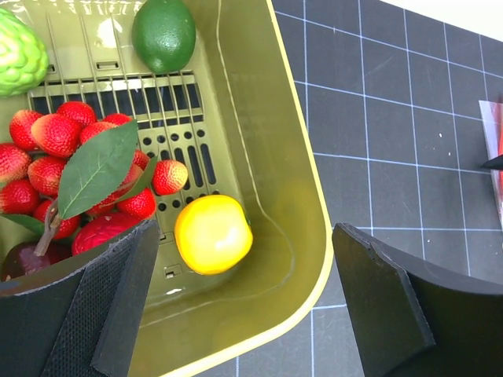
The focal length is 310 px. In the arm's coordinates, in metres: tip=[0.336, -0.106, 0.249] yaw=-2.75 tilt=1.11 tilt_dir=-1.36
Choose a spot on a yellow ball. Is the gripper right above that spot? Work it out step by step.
Yellow ball: pixel (212, 234)
Going straight down, the gripper lands at: (192, 240)
Gap right in the image ≈ 0.016 m
Gap up in the image ≈ 0.005 m
Image right, in the arm's axes = (cos(yaw), sin(yaw)) = (cos(-2.75), sin(-2.75)) = (-0.924, -0.382)
Image up, in the arm's axes = (-sin(yaw), cos(yaw)) = (0.382, -0.924)
Move = gap right × image right + gap up × image up = 0.016 × (-0.924, -0.382) + 0.005 × (0.382, -0.924) = (-0.013, -0.011) m
New position = tip + move = (0.336, -0.106) + (-0.013, -0.011) = (0.323, -0.117) m
Length of the move = √((-0.013)² + (-0.011)²) = 0.017 m
Lined up (within 0.02 m)? 0.017 < 0.02, so yes
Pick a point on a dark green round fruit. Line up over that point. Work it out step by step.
Dark green round fruit: pixel (163, 33)
Going straight down, the gripper lands at: (192, 240)
Gap right in the image ≈ -0.037 m
Gap up in the image ≈ 0.206 m
Image right, in the arm's axes = (cos(yaw), sin(yaw)) = (cos(-2.75), sin(-2.75)) = (-0.924, -0.382)
Image up, in the arm's axes = (-sin(yaw), cos(yaw)) = (0.382, -0.924)
Move = gap right × image right + gap up × image up = -0.037 × (-0.924, -0.382) + 0.206 × (0.382, -0.924) = (0.113, -0.176) m
New position = tip + move = (0.336, -0.106) + (0.113, -0.176) = (0.449, -0.282) m
Length of the move = √(0.113² + (-0.176)²) = 0.209 m
Lined up before moving (within 0.02 m)? 0.209 ≥ 0.02, so no
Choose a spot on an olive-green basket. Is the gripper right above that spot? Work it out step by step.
Olive-green basket: pixel (314, 236)
Going straight down, the gripper lands at: (192, 240)
Gap right in the image ≈ 0.089 m
Gap up in the image ≈ 0.002 m
Image right, in the arm's axes = (cos(yaw), sin(yaw)) = (cos(-2.75), sin(-2.75)) = (-0.924, -0.382)
Image up, in the arm's axes = (-sin(yaw), cos(yaw)) = (0.382, -0.924)
Move = gap right × image right + gap up × image up = 0.089 × (-0.924, -0.382) + 0.002 × (0.382, -0.924) = (-0.081, -0.036) m
New position = tip + move = (0.336, -0.106) + (-0.081, -0.036) = (0.255, -0.142) m
Length of the move = √((-0.081)² + (-0.036)²) = 0.089 m
Lined up (within 0.02 m)? 0.089 ≥ 0.02, so no
